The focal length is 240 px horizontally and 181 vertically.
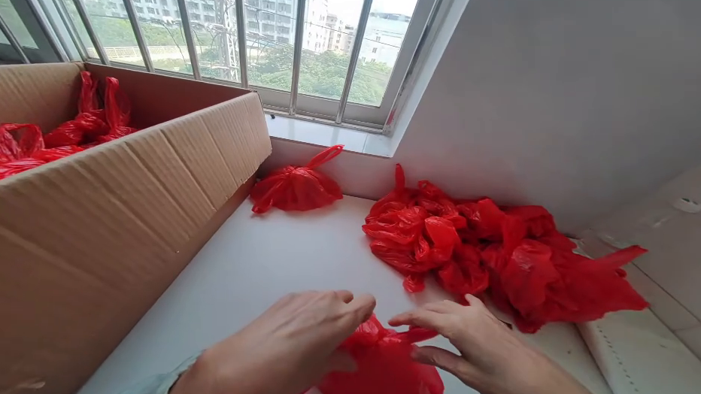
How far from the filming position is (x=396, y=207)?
19.63 inches

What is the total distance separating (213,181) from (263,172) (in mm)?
280

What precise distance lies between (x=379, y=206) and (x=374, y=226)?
66 mm

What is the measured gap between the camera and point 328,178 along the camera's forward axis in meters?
0.517

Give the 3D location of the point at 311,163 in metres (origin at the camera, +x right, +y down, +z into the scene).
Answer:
(-0.085, -0.097, 0.498)

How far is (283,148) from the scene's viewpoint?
0.521 meters

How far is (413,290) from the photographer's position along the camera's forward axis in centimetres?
40.4

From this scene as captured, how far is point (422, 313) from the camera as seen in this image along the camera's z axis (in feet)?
0.819

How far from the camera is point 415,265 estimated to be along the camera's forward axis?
43.4 centimetres

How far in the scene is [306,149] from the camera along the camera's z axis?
1.674 ft

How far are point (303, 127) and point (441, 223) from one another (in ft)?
1.597

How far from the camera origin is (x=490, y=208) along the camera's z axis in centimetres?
40.2

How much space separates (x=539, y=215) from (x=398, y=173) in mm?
293

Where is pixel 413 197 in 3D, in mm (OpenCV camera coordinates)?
(141, -3, 553)

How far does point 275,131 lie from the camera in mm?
652

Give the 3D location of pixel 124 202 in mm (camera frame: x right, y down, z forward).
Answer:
(-188, 5, 190)

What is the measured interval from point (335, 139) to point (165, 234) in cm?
50.3
